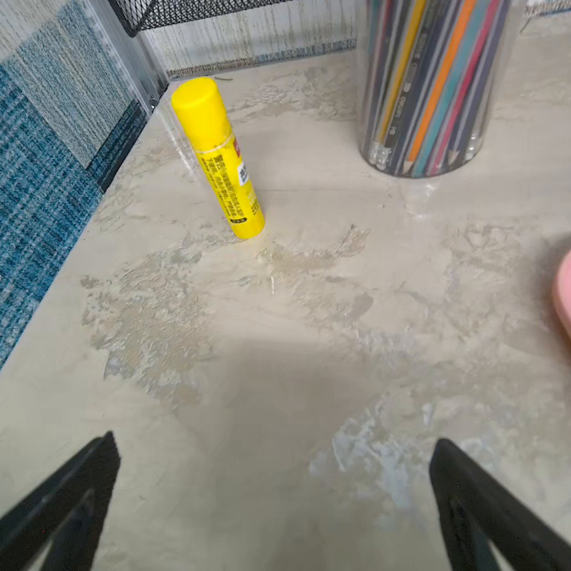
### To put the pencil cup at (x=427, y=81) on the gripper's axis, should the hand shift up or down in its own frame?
up

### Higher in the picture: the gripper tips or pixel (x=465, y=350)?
pixel (x=465, y=350)

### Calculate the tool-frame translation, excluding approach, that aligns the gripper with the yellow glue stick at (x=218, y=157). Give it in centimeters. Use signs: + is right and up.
-2.9, 6.0

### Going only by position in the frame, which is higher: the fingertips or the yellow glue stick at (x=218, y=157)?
the yellow glue stick at (x=218, y=157)

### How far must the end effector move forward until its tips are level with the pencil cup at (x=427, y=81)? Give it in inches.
5.3

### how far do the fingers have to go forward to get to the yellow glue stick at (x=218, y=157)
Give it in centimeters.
12.1

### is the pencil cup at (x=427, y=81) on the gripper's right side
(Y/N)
Y

